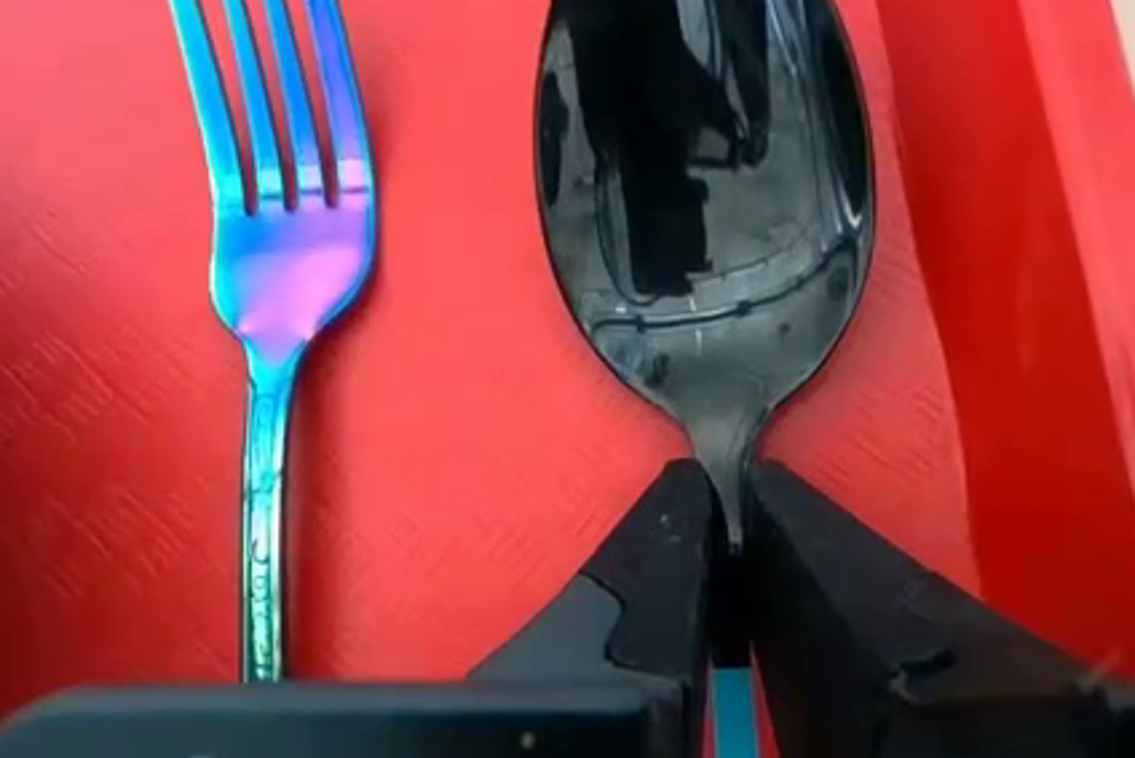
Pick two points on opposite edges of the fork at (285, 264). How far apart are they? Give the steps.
True size ≈ 2.4 cm
Edge pixels: (212, 274), (374, 253)
Apparent size = √((374 - 212)² + (274 - 253)²) = 163 px
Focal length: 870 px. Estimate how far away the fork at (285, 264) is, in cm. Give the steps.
Distance = focal length · true size / apparent size = 870 · 2.4 / 163 = 12.8 cm
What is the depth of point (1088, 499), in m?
0.089
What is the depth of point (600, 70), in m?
0.107
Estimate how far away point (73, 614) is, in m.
0.122
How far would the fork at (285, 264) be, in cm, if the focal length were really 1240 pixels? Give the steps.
Distance = focal length · true size / apparent size = 1240 · 2.4 / 163 = 18.3 cm
